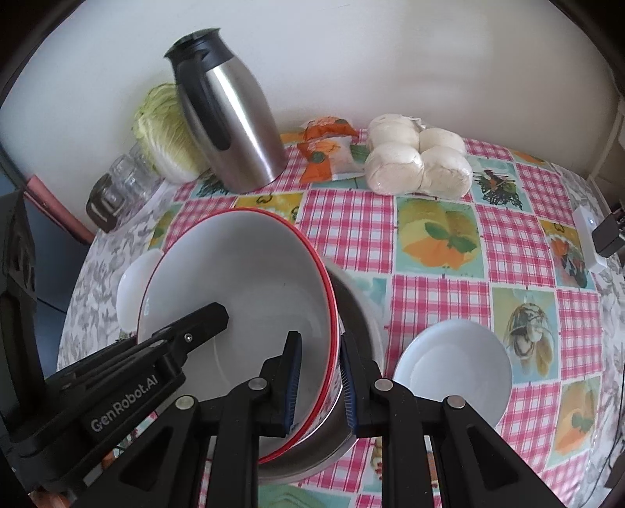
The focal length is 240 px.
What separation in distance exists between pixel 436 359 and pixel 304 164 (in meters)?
0.347

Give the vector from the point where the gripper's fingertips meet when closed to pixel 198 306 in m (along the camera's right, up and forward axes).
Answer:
(-0.077, 0.017, 0.010)

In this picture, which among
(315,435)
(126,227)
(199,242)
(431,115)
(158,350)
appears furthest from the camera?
(126,227)

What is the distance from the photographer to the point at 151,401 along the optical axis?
0.068m

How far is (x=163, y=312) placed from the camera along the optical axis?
0.121 meters

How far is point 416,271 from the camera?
0.851 ft

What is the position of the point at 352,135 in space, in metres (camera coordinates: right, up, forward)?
(0.059, 0.232, 0.348)

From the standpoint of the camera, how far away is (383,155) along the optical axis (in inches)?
10.01

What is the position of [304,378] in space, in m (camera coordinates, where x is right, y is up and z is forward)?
(-0.007, -0.057, 0.126)

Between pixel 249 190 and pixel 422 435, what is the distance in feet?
1.280

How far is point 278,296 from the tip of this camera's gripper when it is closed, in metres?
0.036

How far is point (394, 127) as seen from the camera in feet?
0.885

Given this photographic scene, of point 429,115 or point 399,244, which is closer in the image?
point 399,244

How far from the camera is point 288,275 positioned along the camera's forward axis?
0.134 metres

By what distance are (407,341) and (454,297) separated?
7.5 centimetres

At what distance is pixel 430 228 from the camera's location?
27.5 cm

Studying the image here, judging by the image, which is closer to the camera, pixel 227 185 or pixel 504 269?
pixel 504 269

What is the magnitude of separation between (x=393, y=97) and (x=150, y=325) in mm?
492

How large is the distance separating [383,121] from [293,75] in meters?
0.210

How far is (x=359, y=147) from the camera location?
14.49 inches

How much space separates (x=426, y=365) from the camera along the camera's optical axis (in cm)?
19.3

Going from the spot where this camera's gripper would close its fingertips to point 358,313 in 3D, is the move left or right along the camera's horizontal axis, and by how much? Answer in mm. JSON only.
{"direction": "right", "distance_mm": 34}

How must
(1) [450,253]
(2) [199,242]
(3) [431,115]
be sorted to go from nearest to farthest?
(2) [199,242]
(1) [450,253]
(3) [431,115]

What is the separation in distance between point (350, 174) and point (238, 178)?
174mm

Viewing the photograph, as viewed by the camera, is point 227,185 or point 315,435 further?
point 227,185

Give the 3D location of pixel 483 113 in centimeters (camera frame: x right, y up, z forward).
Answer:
(32.7, 31.8, 30.4)

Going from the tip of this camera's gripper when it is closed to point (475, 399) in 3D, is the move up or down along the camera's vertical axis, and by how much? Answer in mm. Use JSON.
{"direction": "down", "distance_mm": 78}
